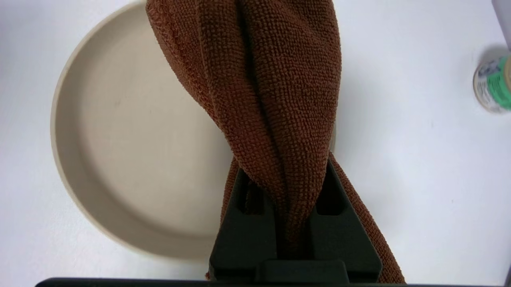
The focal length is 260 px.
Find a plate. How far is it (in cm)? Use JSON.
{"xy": [142, 154], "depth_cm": 21.6}
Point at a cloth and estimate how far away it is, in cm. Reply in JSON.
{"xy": [270, 77], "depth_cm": 8.4}
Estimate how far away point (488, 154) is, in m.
0.316
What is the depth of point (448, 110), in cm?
31.3
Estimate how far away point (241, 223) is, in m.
0.081
